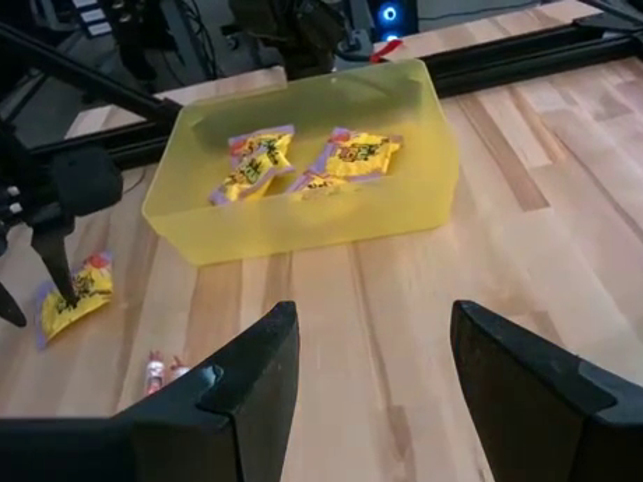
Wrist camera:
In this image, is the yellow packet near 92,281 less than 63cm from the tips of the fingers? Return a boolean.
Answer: true
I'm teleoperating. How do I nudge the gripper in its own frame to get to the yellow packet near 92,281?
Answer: 23.3cm left / 11.2cm down / 26.8cm forward
